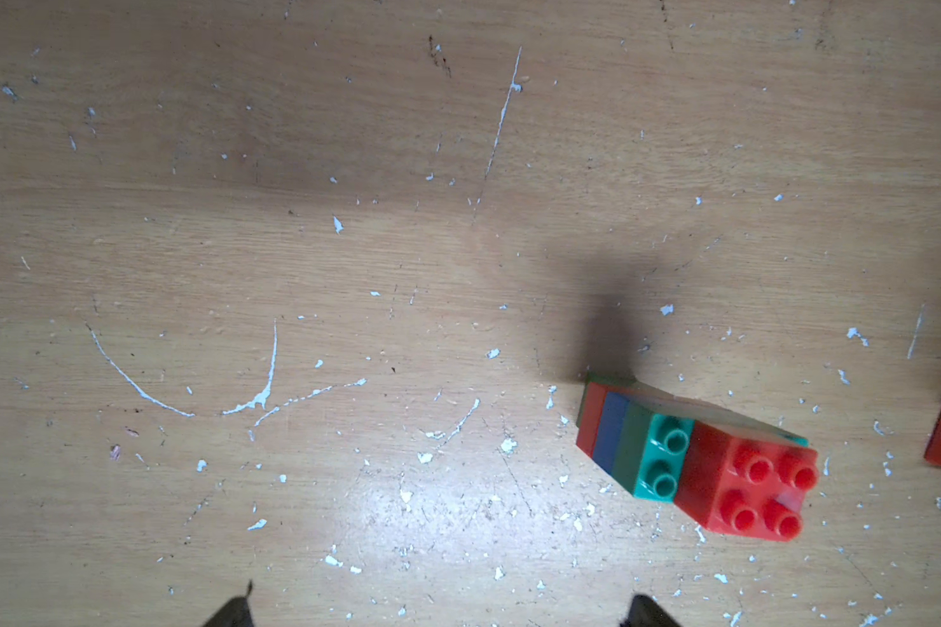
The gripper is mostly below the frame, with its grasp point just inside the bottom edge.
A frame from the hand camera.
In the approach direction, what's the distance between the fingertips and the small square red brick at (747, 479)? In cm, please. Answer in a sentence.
Measured along the approach axis, the fingertips are short of the small square red brick at (747, 479) by 4.6 cm.

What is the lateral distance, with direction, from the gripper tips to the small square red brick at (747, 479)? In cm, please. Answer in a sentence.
The left/right gap between the gripper fingers and the small square red brick at (747, 479) measures 10.4 cm to the right.

